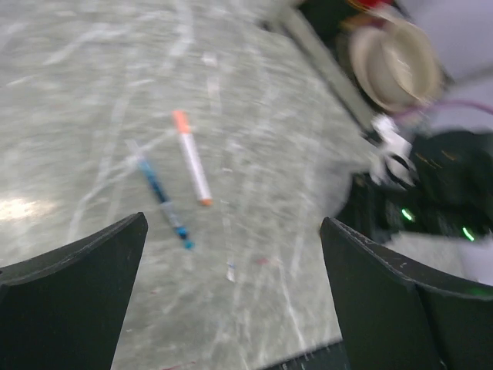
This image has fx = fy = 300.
As the wrist camera sees it, which direction, left or right, takes the gripper away from contact with the blue-teal pen at (163, 202)?
Answer: right
To move the blue-teal pen at (163, 202) toward the middle of the image, do I slide it left or right?
Answer: right
